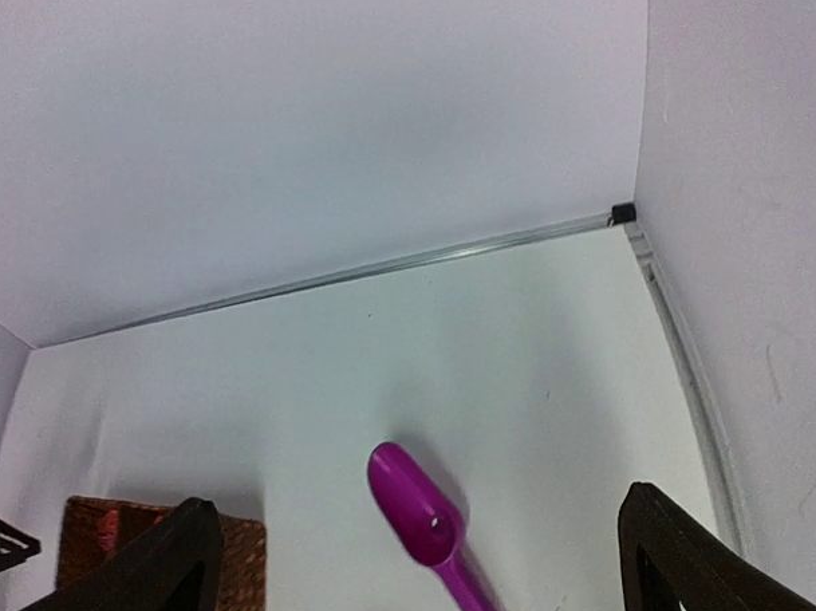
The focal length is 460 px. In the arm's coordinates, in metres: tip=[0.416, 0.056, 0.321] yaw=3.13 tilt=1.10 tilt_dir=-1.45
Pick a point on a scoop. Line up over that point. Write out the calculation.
Scoop: pixel (420, 521)
Spot straight below the gripper: (509, 563)
Error right in the image ≈ -0.072 m
Error up in the image ≈ 0.042 m
Image right, in the arm's axes = (cos(yaw), sin(yaw)) = (cos(3.13), sin(3.13)) = (-1.000, 0.012)
Image up, in the arm's axes = (-sin(yaw), cos(yaw)) = (-0.012, -1.000)
Move = error right * image right + error up * image up = -0.072 * (-1.000, 0.012) + 0.042 * (-0.012, -1.000) = (0.071, -0.043) m
Target = tip + move = (0.416, 0.056) + (0.071, -0.043) = (0.487, 0.013) m
Distance to move = sqrt(0.071^2 + (-0.043)^2) = 0.083 m
Lined up before the move (within 0.02 m)? 0.083 >= 0.02, so no
